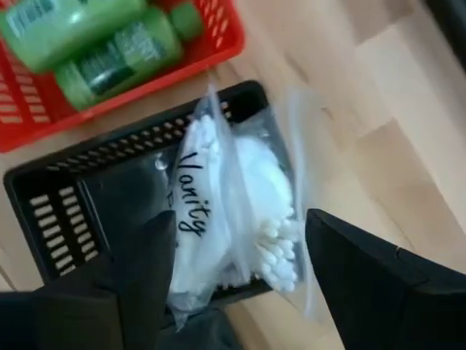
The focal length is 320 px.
[request] Am I, at my fingertips, closer than 20 mm to the pouch at 229,210? Yes or no?
[reply] No
